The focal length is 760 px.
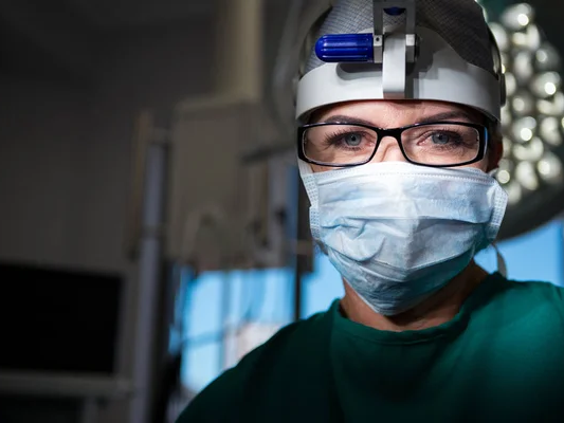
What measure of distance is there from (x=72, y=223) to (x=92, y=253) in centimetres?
24

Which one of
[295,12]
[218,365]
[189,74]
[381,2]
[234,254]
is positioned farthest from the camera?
[189,74]

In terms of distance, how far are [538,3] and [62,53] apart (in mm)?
3724

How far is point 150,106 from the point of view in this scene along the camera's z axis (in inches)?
167

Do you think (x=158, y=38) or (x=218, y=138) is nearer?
(x=218, y=138)

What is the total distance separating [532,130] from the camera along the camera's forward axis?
1.22m

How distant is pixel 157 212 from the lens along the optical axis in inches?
149

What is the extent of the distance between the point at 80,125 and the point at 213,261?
2.50 metres

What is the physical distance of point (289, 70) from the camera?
1126mm

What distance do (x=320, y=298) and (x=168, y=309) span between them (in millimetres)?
1028

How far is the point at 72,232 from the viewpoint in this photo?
4.34 m

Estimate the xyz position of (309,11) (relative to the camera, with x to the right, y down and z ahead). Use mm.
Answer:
(38, -281, 1060)

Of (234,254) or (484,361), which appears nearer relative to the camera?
(484,361)

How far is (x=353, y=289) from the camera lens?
912 millimetres

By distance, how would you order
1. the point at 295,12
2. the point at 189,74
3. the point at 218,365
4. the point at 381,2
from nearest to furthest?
the point at 381,2 → the point at 295,12 → the point at 218,365 → the point at 189,74

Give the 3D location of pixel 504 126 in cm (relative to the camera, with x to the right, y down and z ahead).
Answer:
(35, -14, 121)

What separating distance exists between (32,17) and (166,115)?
87cm

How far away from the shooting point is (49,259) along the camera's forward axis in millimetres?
4278

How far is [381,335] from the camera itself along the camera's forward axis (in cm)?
90

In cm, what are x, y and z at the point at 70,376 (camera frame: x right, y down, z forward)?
(-83, 65, 296)

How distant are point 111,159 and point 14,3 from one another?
0.98 metres

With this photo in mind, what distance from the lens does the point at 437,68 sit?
0.85 metres

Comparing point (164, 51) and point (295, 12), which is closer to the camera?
point (295, 12)
